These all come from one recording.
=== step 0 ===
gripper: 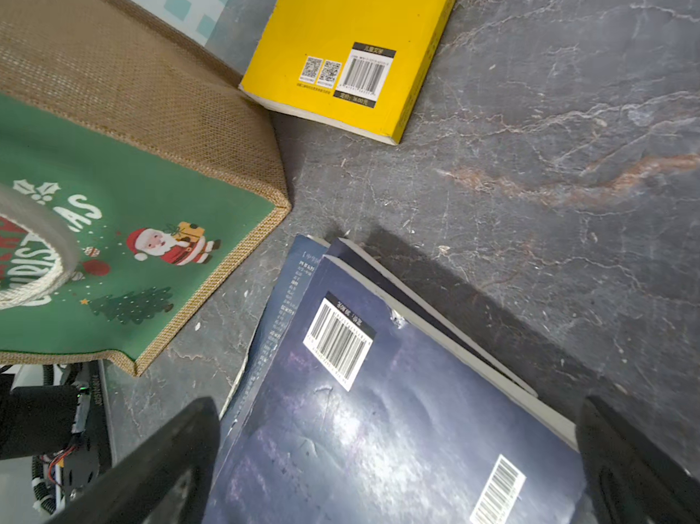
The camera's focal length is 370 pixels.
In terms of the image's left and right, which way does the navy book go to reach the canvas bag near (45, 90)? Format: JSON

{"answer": "left"}

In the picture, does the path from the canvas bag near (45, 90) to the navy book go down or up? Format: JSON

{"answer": "down"}

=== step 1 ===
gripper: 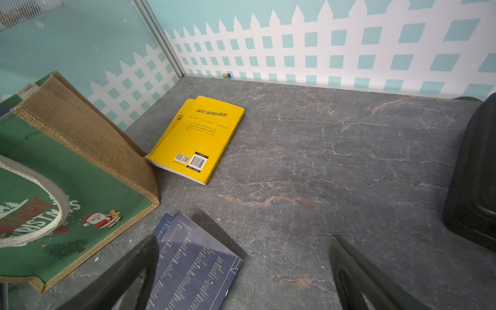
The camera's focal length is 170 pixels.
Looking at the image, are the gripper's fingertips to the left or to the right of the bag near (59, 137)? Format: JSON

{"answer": "right"}

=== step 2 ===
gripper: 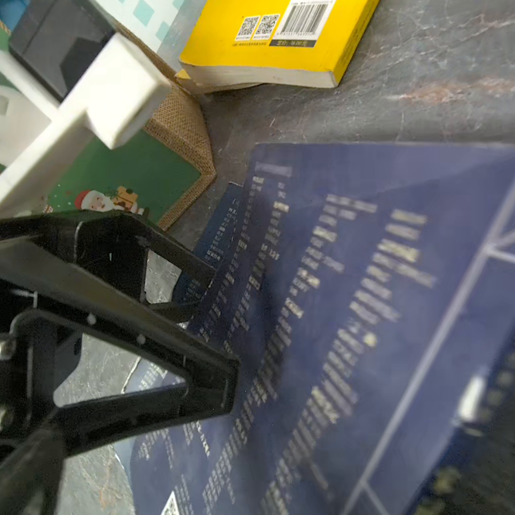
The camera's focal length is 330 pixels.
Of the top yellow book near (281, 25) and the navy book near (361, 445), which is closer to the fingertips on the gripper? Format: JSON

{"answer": "navy book"}

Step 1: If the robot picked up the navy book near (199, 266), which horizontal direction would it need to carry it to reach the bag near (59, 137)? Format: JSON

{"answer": "left"}

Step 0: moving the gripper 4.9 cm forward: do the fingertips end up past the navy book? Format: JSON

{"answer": true}

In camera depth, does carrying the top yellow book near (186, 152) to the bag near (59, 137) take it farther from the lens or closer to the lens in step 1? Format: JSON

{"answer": "closer"}

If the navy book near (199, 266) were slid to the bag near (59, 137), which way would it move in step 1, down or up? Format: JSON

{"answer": "up"}

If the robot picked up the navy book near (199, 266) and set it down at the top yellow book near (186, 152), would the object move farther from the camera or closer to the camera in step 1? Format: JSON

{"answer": "farther"}

